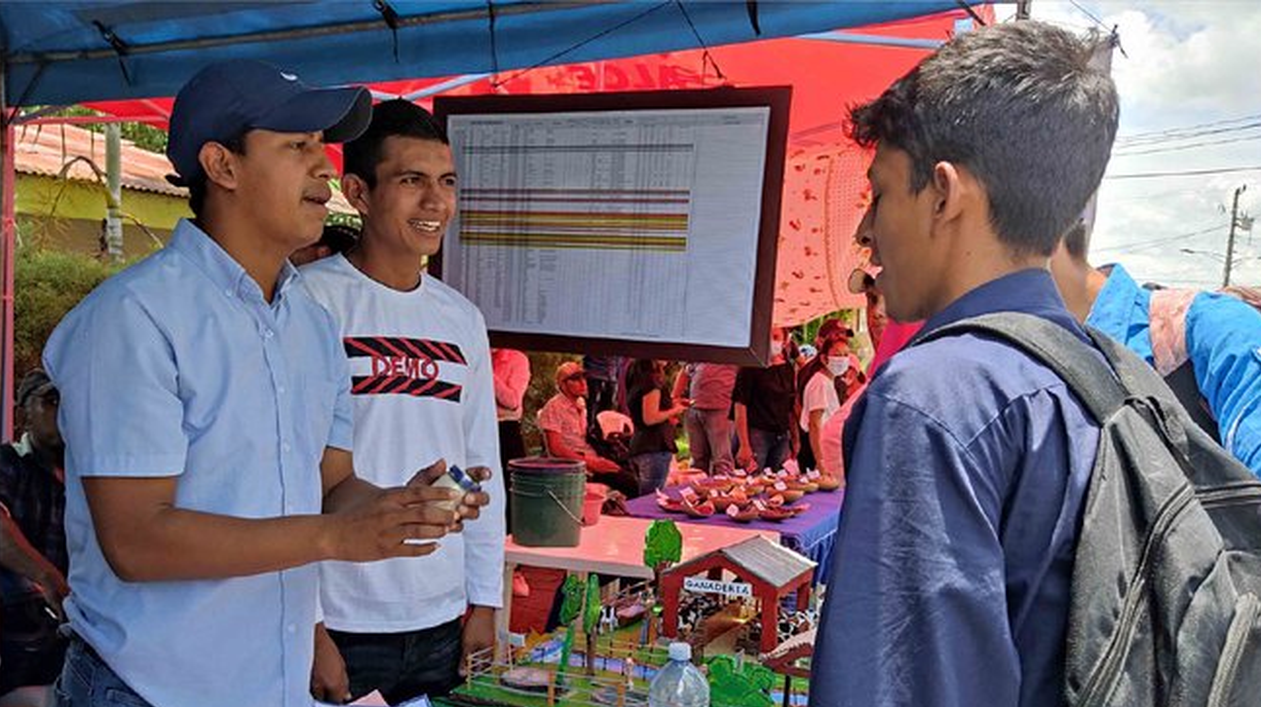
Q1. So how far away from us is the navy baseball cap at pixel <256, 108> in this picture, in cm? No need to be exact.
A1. 172 cm

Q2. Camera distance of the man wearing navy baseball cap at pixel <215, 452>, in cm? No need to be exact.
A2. 162 cm

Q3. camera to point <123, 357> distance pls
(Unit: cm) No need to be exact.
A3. 154 cm

